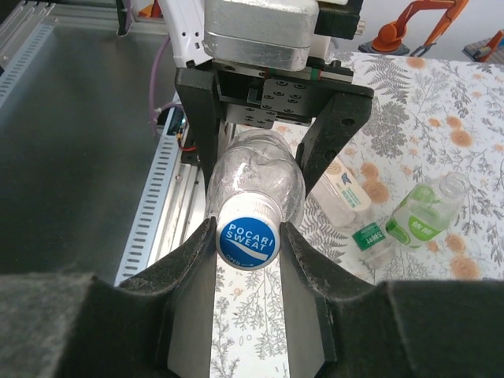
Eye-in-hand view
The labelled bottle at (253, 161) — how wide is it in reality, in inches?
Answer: ~2.3 inches
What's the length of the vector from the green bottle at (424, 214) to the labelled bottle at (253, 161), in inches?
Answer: ~11.9 inches
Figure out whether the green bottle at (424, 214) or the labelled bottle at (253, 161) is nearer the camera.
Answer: the labelled bottle
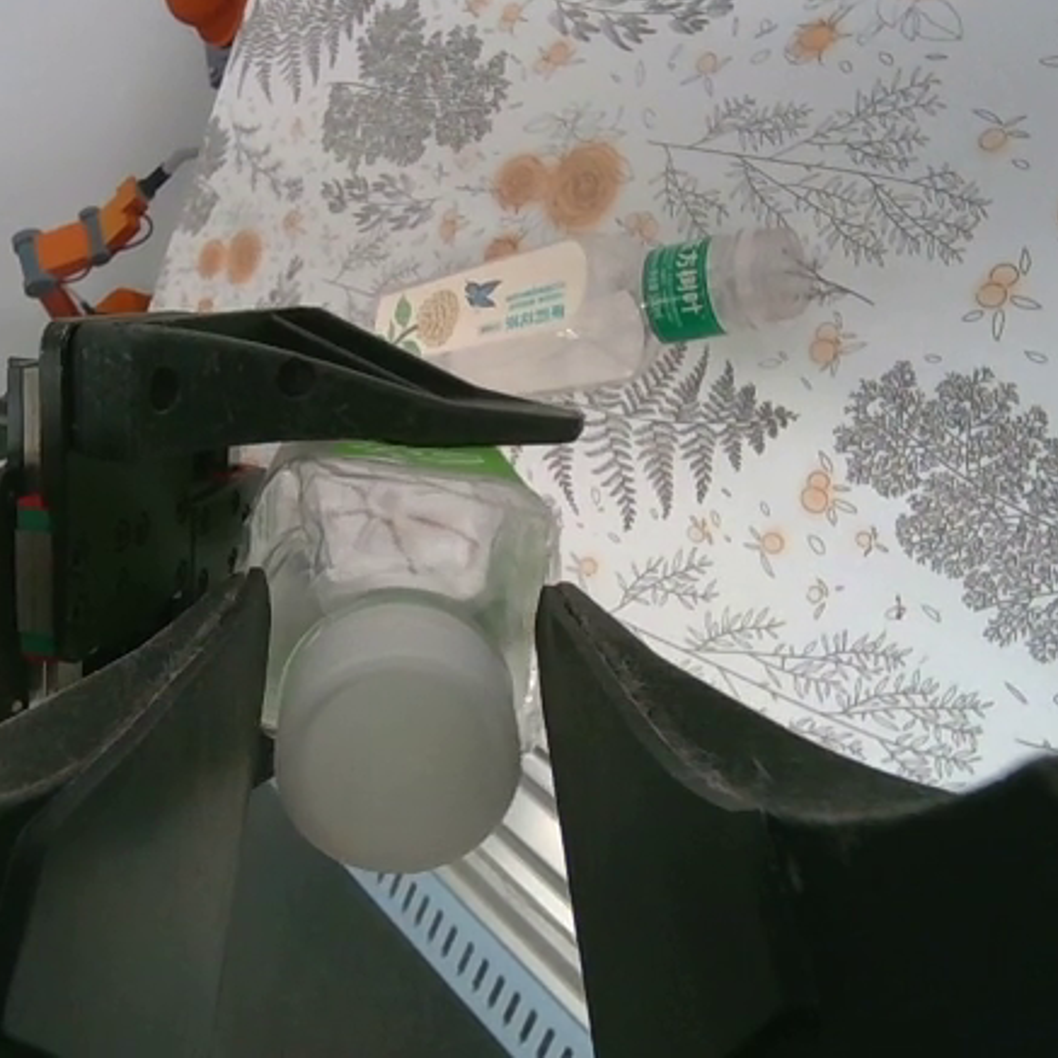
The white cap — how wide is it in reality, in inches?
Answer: ~1.2 inches
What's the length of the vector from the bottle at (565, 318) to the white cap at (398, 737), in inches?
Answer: ~11.9 inches
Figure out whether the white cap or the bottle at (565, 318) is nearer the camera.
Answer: the white cap
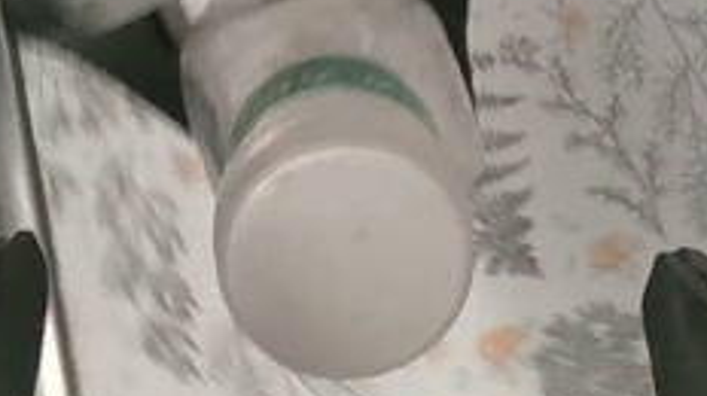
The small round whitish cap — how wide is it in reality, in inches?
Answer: ~1.5 inches
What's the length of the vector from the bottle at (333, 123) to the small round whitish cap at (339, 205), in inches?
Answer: ~0.6 inches
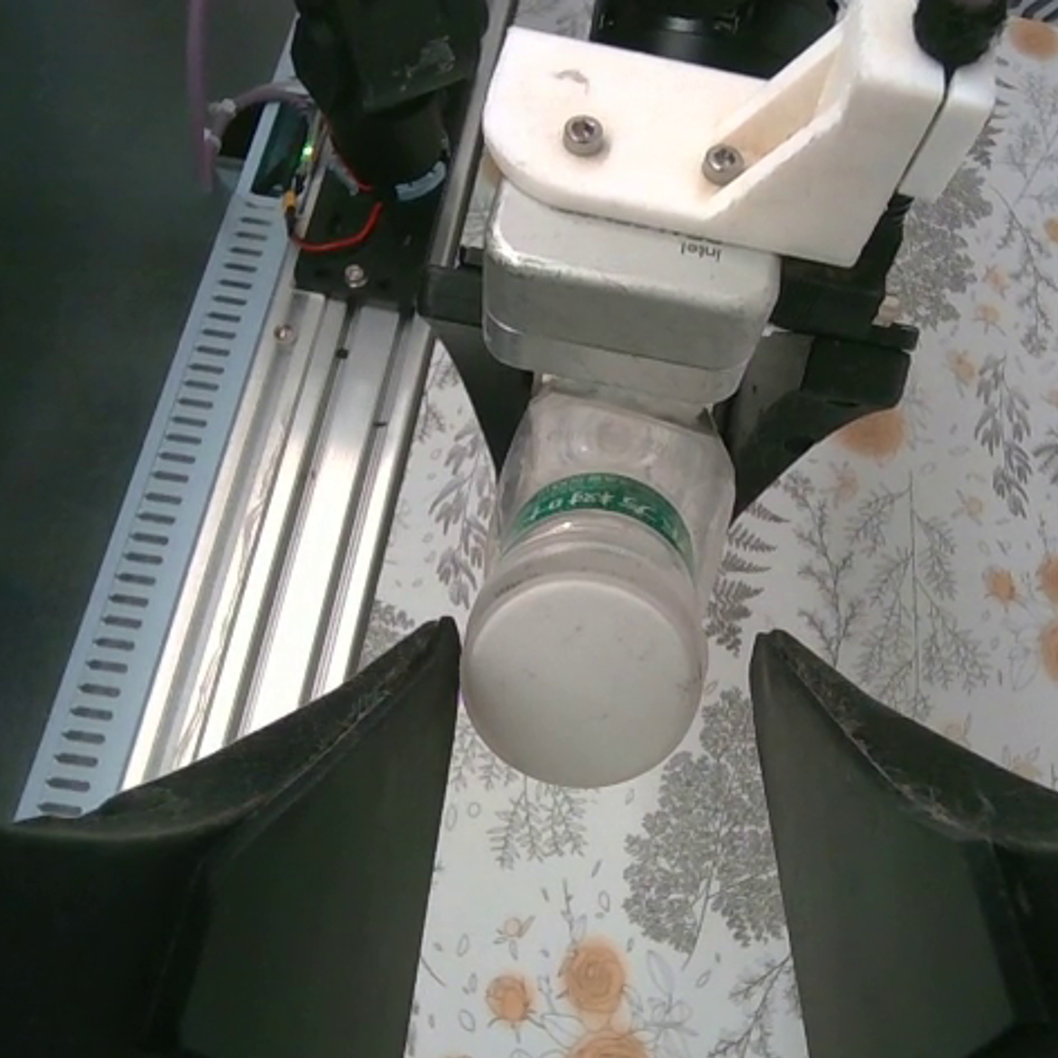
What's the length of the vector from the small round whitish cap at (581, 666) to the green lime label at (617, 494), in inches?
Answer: ~2.1 inches
